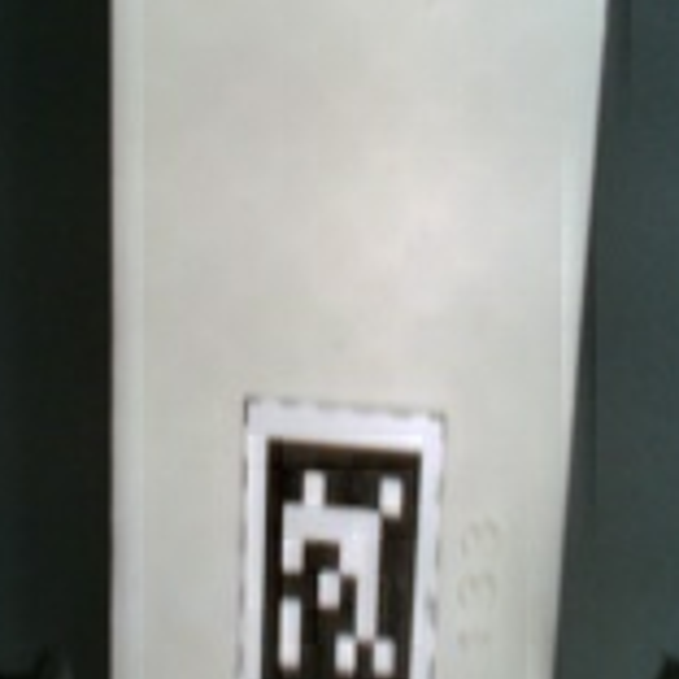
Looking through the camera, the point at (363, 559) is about 9 cm away.
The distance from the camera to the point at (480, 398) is 9 cm.
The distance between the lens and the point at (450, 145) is 9 cm.
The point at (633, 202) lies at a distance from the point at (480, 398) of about 4 cm.
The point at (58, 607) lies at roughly 12 cm from the camera.
